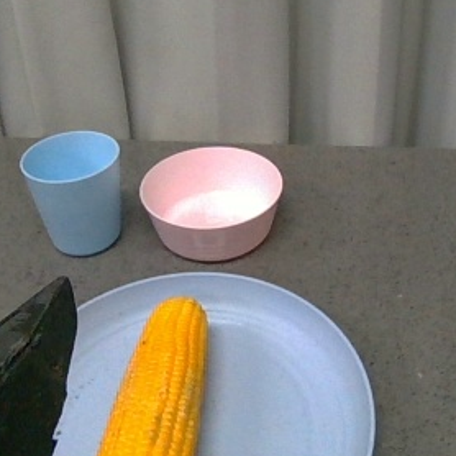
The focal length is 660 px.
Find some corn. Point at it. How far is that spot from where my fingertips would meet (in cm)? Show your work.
Where the fingertips would meet: at (329, 293), depth ≈ 10.0 cm
Corn: at (151, 419), depth ≈ 34.7 cm
Forward = object depth - fingertip depth = 34.7 - 10.0 = 24.7 cm
Right of the fingertips ≈ -7.5 cm
Down from the fingertips ≈ 12.2 cm
Total distance = √(forward² + right² + down²) = √(24.7² + (-7.5)² + 12.2²) = 28.6 cm
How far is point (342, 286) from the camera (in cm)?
50.7
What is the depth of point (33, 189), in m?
0.504
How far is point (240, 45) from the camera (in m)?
0.641
